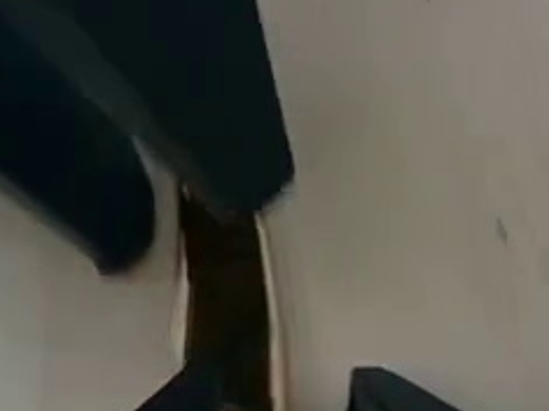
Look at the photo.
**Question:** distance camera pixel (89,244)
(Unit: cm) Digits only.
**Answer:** 12.6

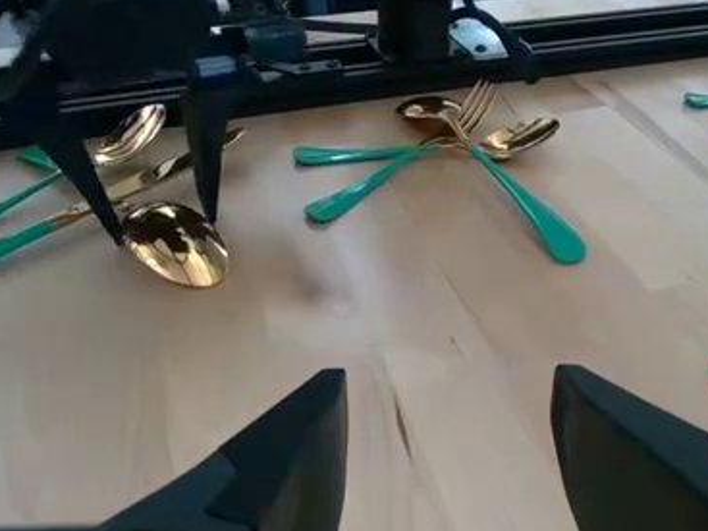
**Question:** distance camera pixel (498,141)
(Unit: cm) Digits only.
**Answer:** 40.8

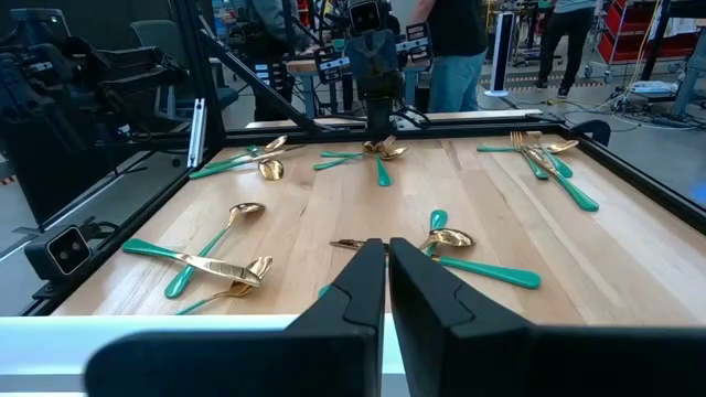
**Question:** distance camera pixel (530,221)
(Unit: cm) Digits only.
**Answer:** 46.4

